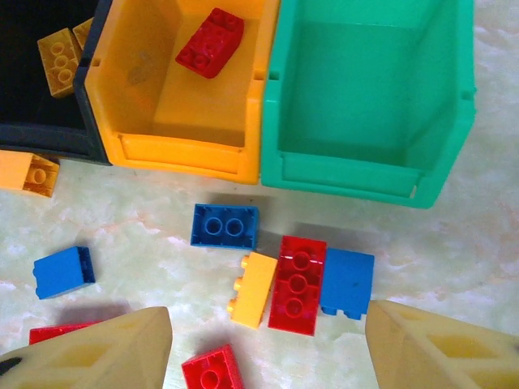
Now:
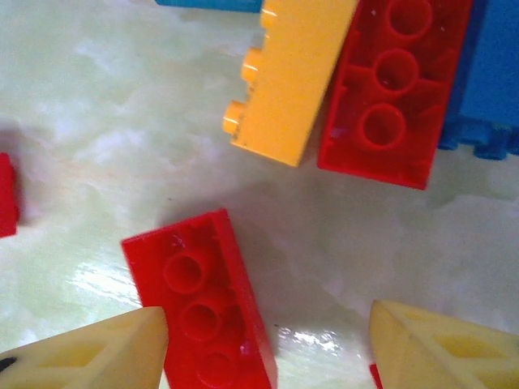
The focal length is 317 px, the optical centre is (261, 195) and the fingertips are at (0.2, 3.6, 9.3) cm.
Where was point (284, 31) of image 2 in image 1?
[251, 269]
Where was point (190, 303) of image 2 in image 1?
out of view
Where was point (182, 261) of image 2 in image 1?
[208, 374]
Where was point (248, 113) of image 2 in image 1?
[236, 304]
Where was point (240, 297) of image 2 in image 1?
out of view
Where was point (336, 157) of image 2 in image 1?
[274, 322]
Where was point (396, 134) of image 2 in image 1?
[300, 311]
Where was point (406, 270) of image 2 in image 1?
[322, 374]
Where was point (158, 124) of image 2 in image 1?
[196, 301]
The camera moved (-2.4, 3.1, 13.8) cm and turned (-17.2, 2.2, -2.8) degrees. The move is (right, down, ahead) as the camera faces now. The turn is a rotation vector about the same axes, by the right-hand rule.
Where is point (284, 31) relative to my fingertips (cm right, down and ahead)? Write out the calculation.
Match in image 1: (251, 269)
Lens distortion: small
With the camera's turn undone = (251, 269) rotated by (17.2, -2.2, 2.8) degrees = (238, 172)
Parallax in y = 172 - 31 = 141 px
Pixels from centre = 172 - 195 = -23 px
Depth = (focal length * move down - pixels from centre * move ahead) / parallax = (317 * 3.1 - (-23) * 13.8) / 141 = (982.7 - (-317.4)) / 141 = 1300.1 / 141 = 9.2 cm
Right of the camera = (x - centre x) * depth / focal length = (284 - 261) * 9.2 / 317 = 0.7 cm
Down from the camera = (y - centre y) * depth / focal length = (31 - 195) * 9.2 / 317 = -4.8 cm
Offset = (right, down, depth) - fingertips = (0.7, -4.8, 9.2) - (0.2, 3.6, 9.3) = (0.5, -8.4, -0.1) cm
Between the fingers? no
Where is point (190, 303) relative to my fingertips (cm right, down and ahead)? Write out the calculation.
Match in image 1: out of view, so can't triangulate
Estimated depth: about 9.6 cm
Right of the camera = (x - centre x) * depth / focal length = (190 - 261) * 9.6 / 317 = -2.2 cm
Down from the camera = (y - centre y) * depth / focal length = (303 - 195) * 9.6 / 317 = 3.3 cm
Offset = (right, down, depth) - fingertips = (-2.2, 3.3, 9.6) - (0.2, 3.6, 9.3) = (-2.4, -0.3, 0.3) cm
Between the fingers? maybe
